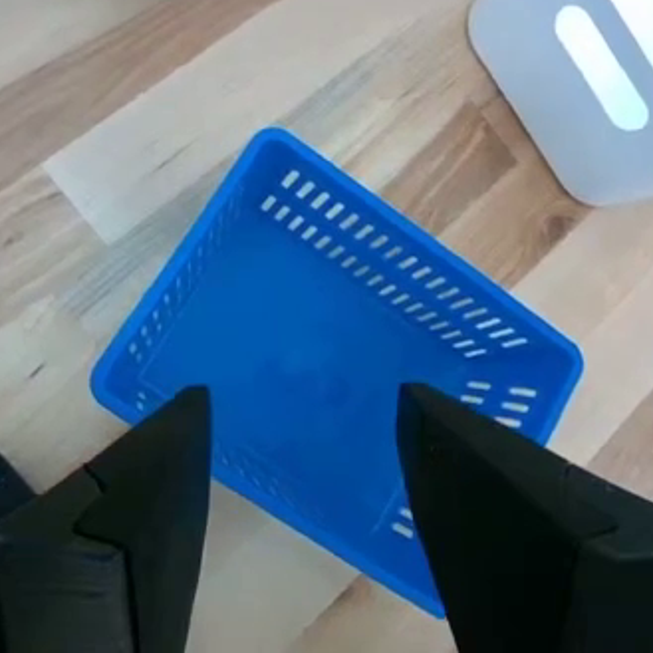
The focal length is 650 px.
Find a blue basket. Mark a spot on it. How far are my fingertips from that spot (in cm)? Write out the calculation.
Where the fingertips would meet: pixel (304, 414), depth ≈ 11.0 cm
Blue basket: pixel (310, 306), depth ≈ 28.2 cm
Ahead = object depth − fingertip depth = 28.2 − 11.0 = 17.2 cm
Right of the fingertips ≈ 1.9 cm
Down from the fingertips ≈ -1.7 cm
Distance = √(ahead² + right² + down²) = √(17.2² + 1.9² + (-1.7)²) = 17.4 cm
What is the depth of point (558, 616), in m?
0.061
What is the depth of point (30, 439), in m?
0.251
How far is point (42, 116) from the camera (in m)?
0.265
